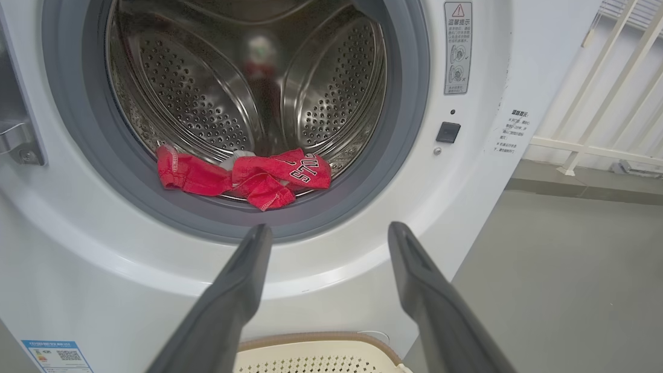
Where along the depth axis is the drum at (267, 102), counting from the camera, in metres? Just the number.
0.556
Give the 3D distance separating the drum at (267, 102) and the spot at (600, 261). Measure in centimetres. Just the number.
121.5
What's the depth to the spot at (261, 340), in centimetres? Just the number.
42.6
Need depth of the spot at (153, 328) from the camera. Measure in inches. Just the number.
15.0
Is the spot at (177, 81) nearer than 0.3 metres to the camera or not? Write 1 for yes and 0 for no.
0
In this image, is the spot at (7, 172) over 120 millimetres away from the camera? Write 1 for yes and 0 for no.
1
